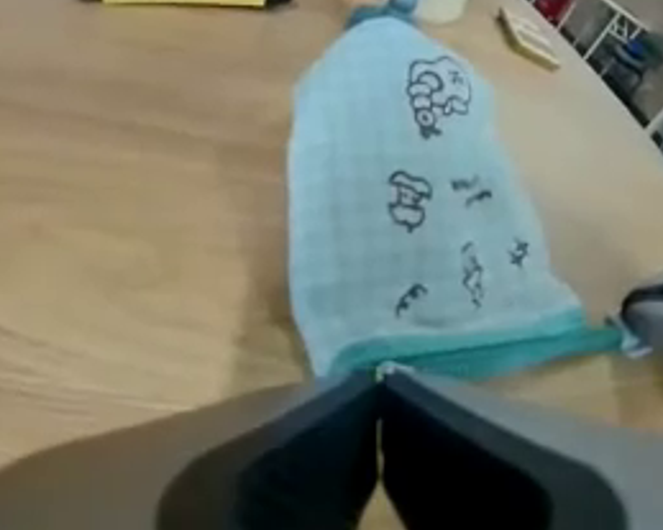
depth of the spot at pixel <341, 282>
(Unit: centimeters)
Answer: 14.8 centimeters
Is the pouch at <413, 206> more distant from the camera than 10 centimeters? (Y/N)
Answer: Y
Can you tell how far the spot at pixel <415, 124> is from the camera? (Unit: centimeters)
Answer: 15.8 centimeters
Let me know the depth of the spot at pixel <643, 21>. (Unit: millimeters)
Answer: 2621 millimeters
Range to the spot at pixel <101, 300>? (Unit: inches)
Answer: 5.0 inches
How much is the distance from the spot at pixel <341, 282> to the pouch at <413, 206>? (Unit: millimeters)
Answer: 43 millimeters
